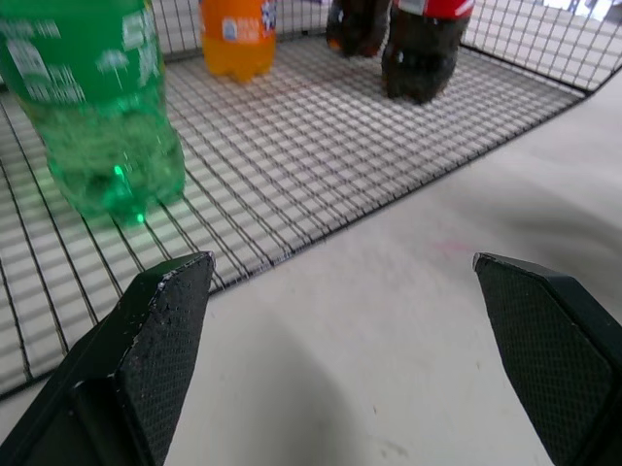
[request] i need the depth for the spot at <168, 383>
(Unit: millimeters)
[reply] 73
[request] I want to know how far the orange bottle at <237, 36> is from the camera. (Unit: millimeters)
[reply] 293
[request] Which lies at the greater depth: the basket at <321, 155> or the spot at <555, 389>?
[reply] basket at <321, 155>
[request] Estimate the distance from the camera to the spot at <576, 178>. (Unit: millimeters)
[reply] 256
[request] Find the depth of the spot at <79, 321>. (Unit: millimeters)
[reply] 153
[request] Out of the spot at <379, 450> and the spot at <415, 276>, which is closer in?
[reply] spot at <379, 450>
